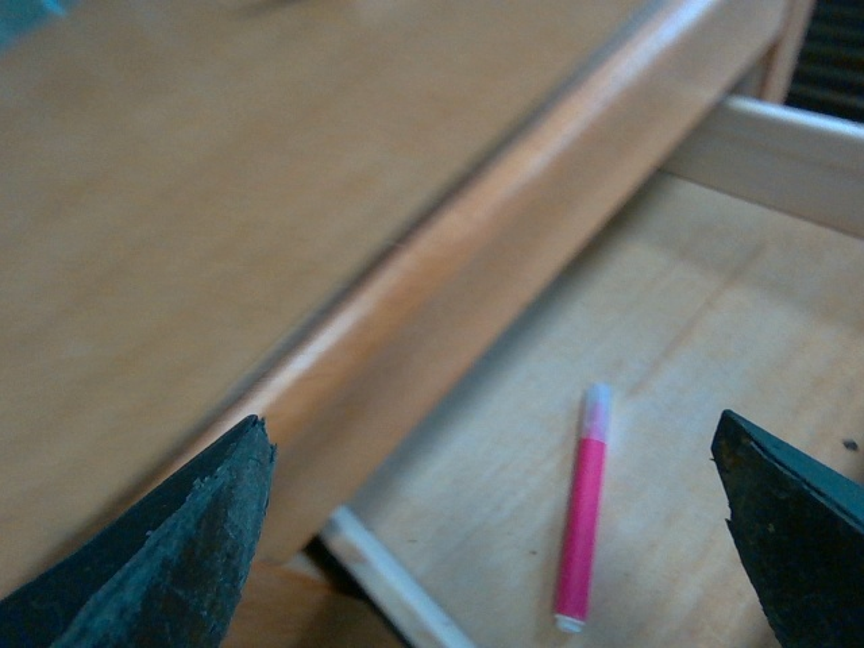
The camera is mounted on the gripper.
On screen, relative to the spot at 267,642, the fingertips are higher.
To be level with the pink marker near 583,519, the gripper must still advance 11.8 cm.
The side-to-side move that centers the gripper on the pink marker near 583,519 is 7.1 cm right.
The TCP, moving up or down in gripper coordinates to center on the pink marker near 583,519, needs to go 16.2 cm down.
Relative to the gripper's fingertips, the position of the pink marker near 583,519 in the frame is lower.
